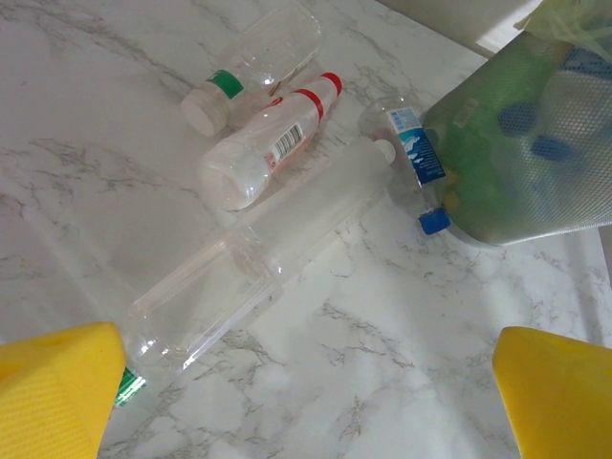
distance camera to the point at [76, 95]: 312mm.
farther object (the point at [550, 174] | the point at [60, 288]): The point at [550, 174].
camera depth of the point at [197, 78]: 368mm.
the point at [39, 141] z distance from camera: 290mm.
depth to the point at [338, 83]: 415mm.
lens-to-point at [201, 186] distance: 341mm.
